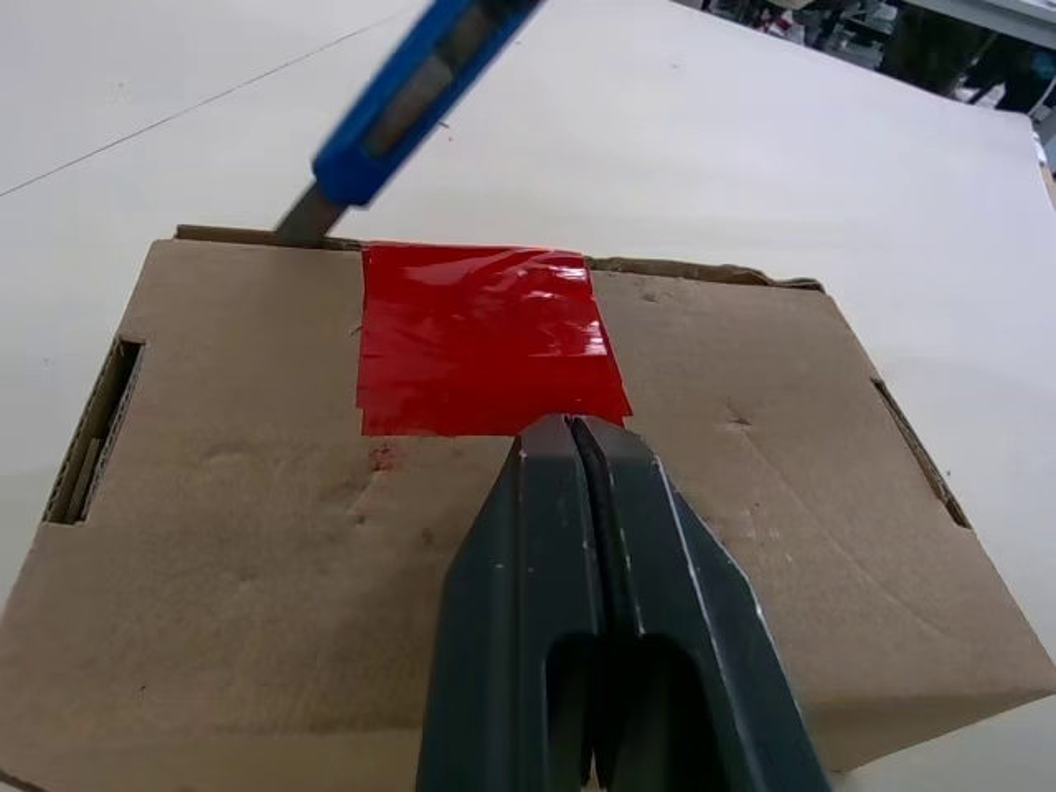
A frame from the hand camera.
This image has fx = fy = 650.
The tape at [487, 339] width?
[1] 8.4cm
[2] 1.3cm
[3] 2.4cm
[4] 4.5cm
[4] 4.5cm
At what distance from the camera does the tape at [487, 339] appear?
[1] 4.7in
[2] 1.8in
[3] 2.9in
[1] 4.7in
